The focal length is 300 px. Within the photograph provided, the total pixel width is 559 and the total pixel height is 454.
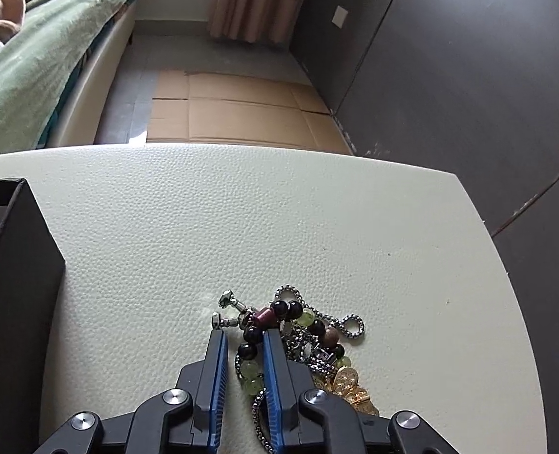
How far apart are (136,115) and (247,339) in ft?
3.104

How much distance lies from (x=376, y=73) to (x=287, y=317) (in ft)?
3.242

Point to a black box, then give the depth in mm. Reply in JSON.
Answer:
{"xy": [9, 312], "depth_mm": 64}

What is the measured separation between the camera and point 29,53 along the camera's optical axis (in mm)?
236

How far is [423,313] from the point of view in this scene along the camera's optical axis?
0.166 meters

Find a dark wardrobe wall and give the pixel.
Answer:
(485, 67)

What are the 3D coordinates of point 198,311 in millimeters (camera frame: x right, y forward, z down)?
(-36, 127, 37)

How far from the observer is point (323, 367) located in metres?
0.121

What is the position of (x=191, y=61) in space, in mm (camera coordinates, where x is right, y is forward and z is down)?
(-355, 1140, -737)

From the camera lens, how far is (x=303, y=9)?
50.89 inches

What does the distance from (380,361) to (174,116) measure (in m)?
0.944

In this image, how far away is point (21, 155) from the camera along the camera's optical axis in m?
0.142

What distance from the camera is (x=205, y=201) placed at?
0.535 feet

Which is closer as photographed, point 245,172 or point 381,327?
point 381,327

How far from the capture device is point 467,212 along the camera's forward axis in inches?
9.64

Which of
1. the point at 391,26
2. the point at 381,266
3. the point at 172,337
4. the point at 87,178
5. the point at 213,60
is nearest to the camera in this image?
the point at 172,337

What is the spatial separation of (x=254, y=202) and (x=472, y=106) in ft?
2.210

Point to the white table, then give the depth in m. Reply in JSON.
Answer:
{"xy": [220, 224], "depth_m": 0.158}

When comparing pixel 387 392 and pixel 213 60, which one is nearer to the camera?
pixel 387 392

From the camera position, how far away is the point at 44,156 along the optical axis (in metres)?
0.147
